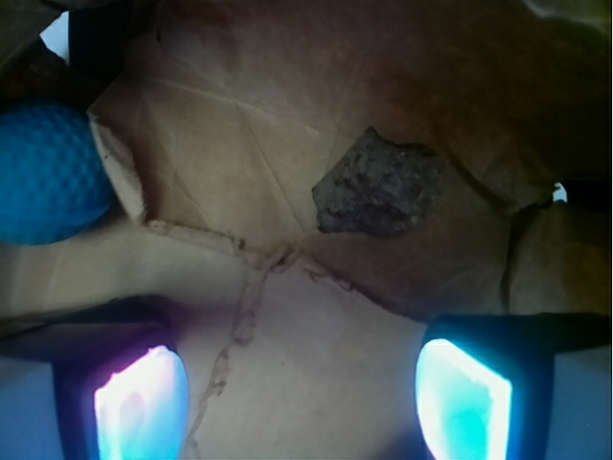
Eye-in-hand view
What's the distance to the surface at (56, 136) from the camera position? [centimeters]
It's 7.4 centimeters away.
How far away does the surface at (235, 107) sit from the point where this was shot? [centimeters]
About 10.7 centimeters.
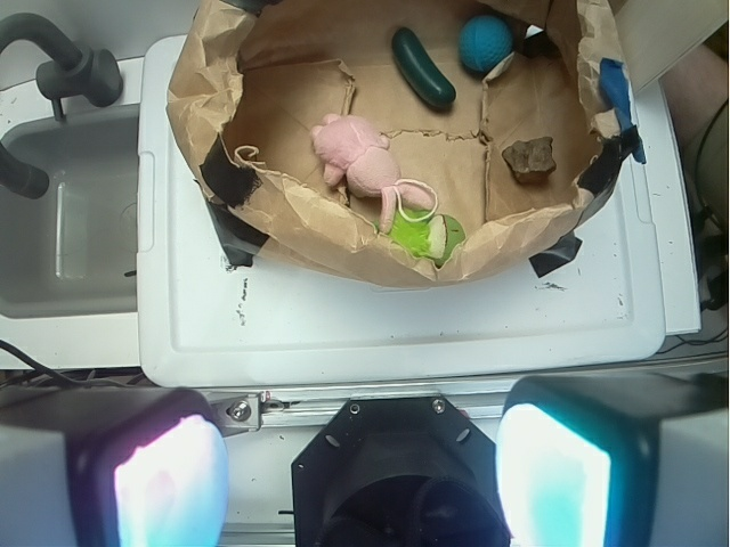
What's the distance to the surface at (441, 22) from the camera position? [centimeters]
It's 28.8 centimeters away.
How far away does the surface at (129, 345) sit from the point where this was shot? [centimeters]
About 29.8 centimeters.
